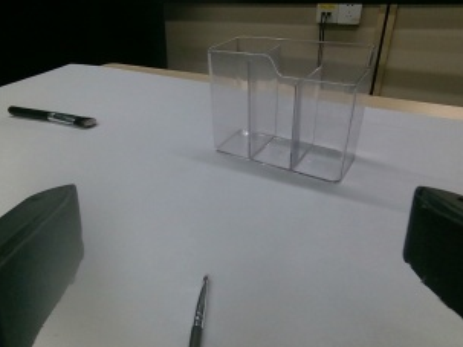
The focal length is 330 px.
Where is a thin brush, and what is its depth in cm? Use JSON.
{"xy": [196, 318], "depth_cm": 18.0}
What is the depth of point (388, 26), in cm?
128.1
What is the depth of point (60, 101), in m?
0.49
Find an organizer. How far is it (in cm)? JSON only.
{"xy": [289, 106], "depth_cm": 26.6}
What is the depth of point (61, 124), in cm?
42.0
